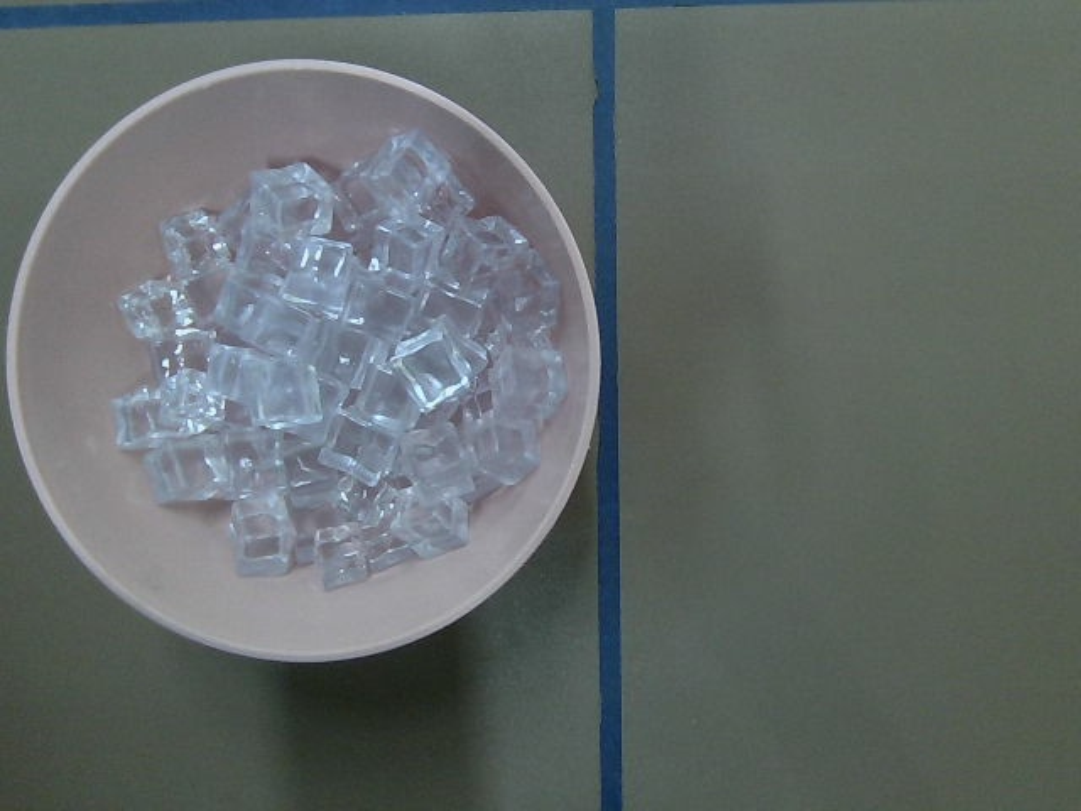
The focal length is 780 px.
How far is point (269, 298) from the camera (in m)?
0.304
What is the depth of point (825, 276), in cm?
35.1
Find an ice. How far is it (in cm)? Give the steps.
Pixel: (264, 536)
Opposite edges: (263, 494), (263, 575)
Size in the image = 575 − 494 = 81 px
Physical size ≈ 3.2 cm
Distance from the camera = focal length × physical size ÷ size in the image = 780 × 3.2 ÷ 81 = 30.8 cm
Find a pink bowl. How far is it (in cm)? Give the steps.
Pixel: (186, 151)
Opposite edges: (303, 61), (303, 659)
Size in the image = 659 − 61 = 598 px
Physical size ≈ 20.1 cm
Distance from the camera = focal length × physical size ÷ size in the image = 780 × 20.1 ÷ 598 = 26.2 cm
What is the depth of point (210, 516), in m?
0.318
